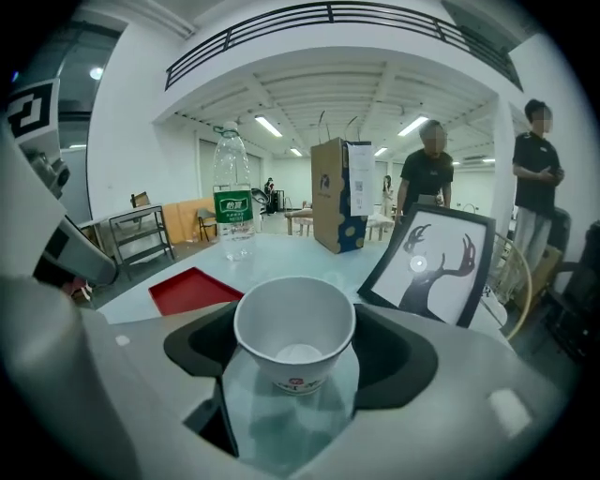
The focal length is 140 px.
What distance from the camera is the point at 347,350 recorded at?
121mm

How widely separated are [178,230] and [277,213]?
3.543 m

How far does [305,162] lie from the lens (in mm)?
4834

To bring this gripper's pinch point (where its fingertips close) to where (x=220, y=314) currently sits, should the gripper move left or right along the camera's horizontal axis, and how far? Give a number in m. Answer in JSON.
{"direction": "left", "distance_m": 0.033}

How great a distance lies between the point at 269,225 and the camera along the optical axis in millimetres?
4214

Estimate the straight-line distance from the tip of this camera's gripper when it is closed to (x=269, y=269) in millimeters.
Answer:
187

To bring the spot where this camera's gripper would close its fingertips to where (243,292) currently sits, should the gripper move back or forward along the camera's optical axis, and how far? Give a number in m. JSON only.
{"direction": "forward", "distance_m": 0.109}

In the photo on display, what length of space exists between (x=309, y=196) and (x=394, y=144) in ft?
11.006

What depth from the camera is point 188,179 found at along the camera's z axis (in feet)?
8.487

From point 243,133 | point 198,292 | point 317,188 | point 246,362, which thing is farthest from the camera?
point 243,133

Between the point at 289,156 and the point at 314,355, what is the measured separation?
5677 millimetres

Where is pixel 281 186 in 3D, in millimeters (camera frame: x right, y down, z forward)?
(-673, -1969, 5225)

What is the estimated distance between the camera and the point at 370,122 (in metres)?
2.406

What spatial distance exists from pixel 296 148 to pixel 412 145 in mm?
3685

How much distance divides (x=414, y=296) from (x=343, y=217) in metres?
0.218

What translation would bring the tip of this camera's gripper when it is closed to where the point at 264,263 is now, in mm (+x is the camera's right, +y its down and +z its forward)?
(-69, 6, 199)

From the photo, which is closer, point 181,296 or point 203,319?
point 203,319

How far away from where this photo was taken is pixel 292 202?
5.430 meters

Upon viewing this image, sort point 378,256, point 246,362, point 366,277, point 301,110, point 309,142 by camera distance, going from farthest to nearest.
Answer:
point 309,142, point 301,110, point 378,256, point 366,277, point 246,362

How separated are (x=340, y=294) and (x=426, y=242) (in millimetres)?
190

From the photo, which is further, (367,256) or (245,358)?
(367,256)

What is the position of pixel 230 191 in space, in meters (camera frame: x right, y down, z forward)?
(-0.146, -0.097, 0.274)

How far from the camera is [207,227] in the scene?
291.7 cm

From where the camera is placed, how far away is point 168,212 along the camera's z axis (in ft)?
7.098

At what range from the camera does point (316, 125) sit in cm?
299.2

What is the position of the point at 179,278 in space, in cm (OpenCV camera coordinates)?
(-22.9, 8.0, 21.9)
